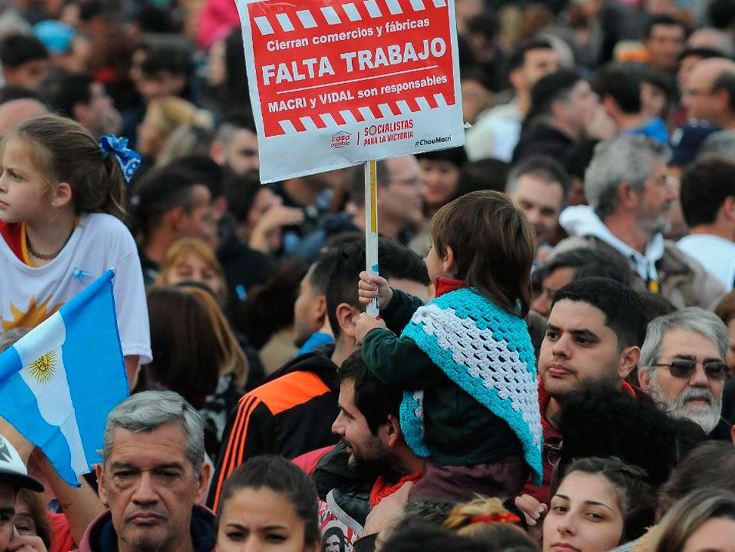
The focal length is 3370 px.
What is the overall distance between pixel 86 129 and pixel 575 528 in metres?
4.27

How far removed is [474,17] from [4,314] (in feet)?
77.6

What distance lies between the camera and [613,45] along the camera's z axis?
38139mm

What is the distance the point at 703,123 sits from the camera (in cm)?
2689

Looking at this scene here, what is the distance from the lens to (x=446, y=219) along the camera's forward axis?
1240 cm

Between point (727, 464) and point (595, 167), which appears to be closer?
point (727, 464)

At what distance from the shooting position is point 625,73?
26.6m

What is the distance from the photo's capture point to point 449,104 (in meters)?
13.3

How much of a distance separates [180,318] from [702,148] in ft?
31.3

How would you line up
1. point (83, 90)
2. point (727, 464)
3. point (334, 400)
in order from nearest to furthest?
point (727, 464)
point (334, 400)
point (83, 90)

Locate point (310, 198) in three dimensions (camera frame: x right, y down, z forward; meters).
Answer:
(-0.45, -0.61, 26.64)

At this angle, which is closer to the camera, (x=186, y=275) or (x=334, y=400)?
(x=334, y=400)

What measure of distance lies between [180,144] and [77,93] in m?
0.93

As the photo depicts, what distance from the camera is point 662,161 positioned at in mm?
20560

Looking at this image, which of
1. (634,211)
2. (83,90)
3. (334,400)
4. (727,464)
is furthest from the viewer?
(83,90)

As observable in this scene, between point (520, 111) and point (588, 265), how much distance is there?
37.8 feet

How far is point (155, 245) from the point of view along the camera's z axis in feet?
71.5

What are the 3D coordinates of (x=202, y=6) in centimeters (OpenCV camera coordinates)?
(-209, -343, 4288)

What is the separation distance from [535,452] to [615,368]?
5.23 feet

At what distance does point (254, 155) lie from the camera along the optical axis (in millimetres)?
27505

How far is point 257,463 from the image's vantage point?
11340 millimetres

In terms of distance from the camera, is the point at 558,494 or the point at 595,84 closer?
the point at 558,494

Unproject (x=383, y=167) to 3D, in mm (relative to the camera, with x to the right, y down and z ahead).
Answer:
(102, -695, 21613)
